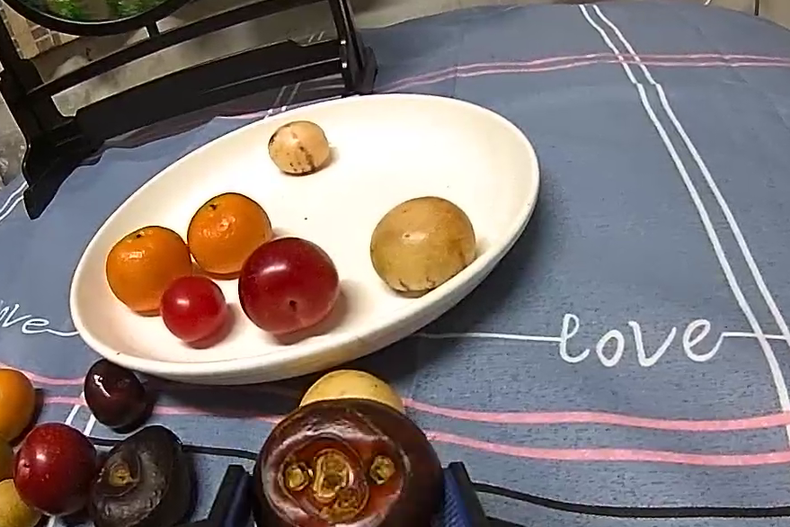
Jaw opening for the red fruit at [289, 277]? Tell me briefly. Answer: The width of the red fruit at [289, 277] is 4.0 cm.
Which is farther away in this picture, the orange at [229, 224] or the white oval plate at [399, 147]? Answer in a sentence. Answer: Seen from the camera, of the orange at [229, 224] and the white oval plate at [399, 147] the further one is the white oval plate.
